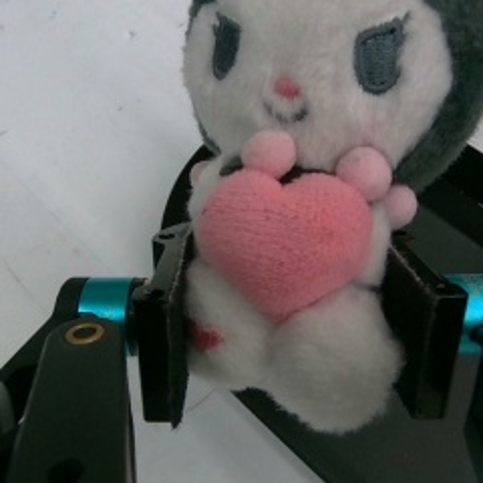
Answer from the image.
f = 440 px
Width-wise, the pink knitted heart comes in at 28 millimetres.
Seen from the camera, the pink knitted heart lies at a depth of 72 millimetres.
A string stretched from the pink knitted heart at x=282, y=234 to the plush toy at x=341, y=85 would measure 27 millimetres.
